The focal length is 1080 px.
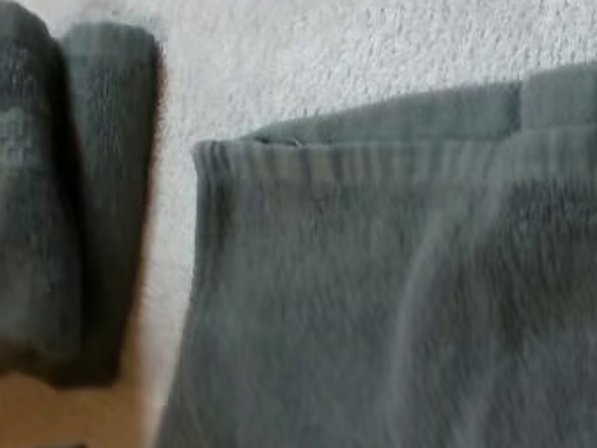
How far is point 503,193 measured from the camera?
0.292 metres

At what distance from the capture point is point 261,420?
1.252 ft

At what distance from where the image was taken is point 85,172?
44.6cm

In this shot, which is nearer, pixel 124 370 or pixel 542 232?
pixel 542 232

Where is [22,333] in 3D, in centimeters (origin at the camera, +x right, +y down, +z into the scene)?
(-10.7, 4.3, 43.5)

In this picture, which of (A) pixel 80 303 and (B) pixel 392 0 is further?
(A) pixel 80 303

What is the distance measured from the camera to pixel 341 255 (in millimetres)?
348

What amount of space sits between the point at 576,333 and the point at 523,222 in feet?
0.111

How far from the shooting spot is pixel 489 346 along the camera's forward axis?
296mm

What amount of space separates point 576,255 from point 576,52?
53mm

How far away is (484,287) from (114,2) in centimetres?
23.6

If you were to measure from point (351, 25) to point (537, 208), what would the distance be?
0.317 feet

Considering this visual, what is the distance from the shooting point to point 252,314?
1.269ft

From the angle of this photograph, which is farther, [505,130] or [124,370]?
[124,370]

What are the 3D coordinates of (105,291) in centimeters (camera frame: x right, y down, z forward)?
(-7.8, 2.7, 44.9)

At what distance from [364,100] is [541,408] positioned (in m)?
0.114

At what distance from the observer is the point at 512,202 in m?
0.289

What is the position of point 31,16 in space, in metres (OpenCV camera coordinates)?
(-0.108, -0.085, 0.456)

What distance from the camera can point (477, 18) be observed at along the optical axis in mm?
300

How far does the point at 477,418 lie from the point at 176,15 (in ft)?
0.684

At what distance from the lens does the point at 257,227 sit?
0.384 meters
